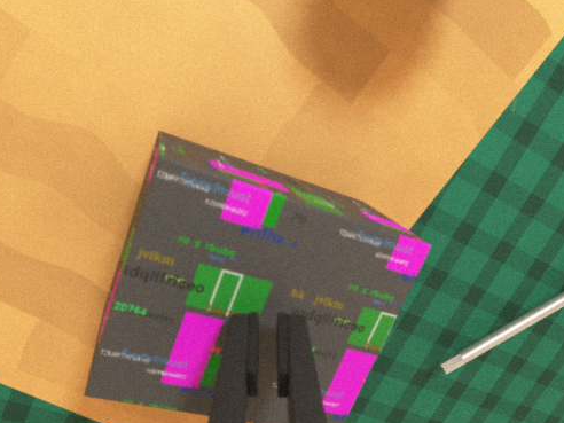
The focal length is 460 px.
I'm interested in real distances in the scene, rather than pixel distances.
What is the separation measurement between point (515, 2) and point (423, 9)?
0.036 metres

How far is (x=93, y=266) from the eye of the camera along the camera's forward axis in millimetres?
161

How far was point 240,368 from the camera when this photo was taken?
10.3cm

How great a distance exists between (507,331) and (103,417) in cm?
17.8

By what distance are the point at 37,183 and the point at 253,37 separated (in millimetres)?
87

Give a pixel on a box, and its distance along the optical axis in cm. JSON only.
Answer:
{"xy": [244, 264], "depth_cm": 12.1}

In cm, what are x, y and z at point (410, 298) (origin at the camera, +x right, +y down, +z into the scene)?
(5.6, 3.8, 20.1)

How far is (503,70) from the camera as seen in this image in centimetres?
18.0

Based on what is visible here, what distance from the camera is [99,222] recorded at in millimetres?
158

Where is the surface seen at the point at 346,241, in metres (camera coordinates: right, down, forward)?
(0.018, 0.008, 0.127)

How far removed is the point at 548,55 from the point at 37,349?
8.83 inches

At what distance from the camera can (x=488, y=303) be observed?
0.213 m

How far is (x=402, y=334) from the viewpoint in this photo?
8.11 inches

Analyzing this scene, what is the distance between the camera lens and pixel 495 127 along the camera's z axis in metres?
0.187

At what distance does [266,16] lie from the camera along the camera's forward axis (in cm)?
15.3
